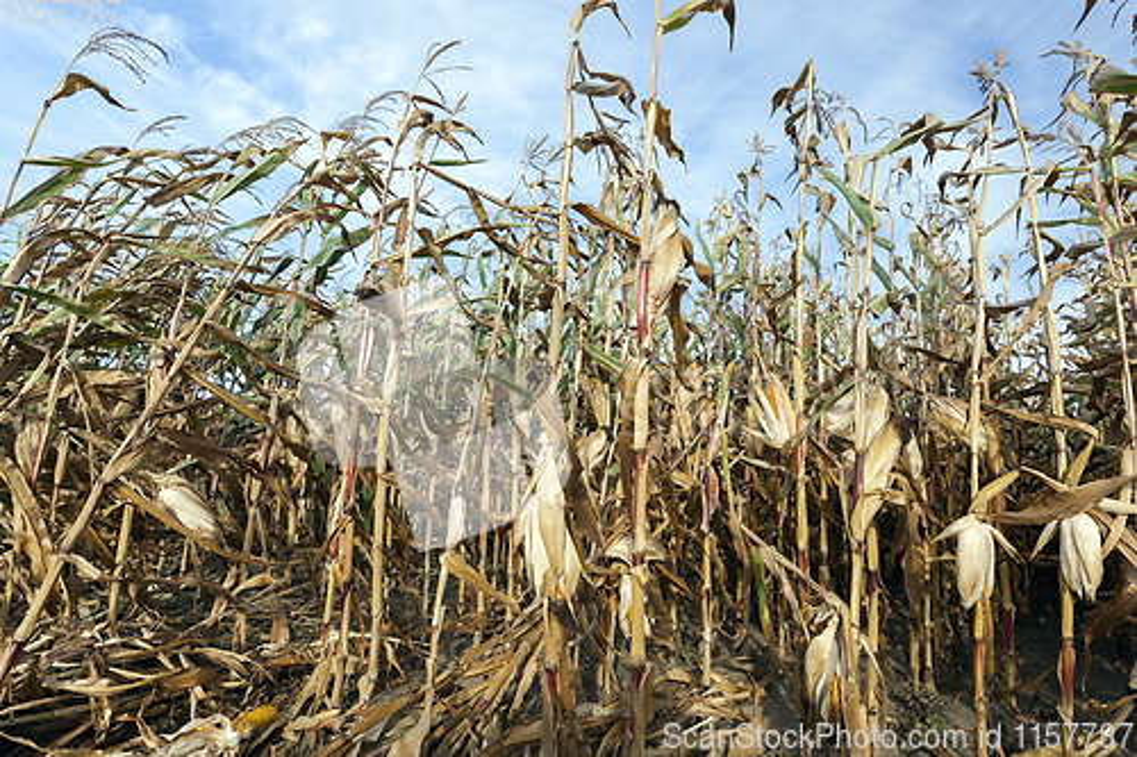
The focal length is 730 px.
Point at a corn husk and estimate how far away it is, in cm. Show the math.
Location: (549, 537)
Opposite edges: (542, 455), (555, 599)
Span in the image = √((555 − 542)² + (599 − 455)²) = 145 px
Real span ≈ 27.7 cm
Depth = focal length × real span ÷ span in the image = 730 × 27.7 ÷ 145 = 139.5 cm
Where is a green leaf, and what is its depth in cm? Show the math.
Location: (258, 171)
Opposite edges: (214, 201), (299, 144)
Span in the image = √((299 − 214)² + (201 − 144)²) = 102 px
Real span ≈ 24.6 cm
Depth = focal length × real span ÷ span in the image = 730 × 24.6 ÷ 102 = 176.1 cm
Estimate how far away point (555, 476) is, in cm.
143.1
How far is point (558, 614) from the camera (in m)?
1.422
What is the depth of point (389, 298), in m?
1.744
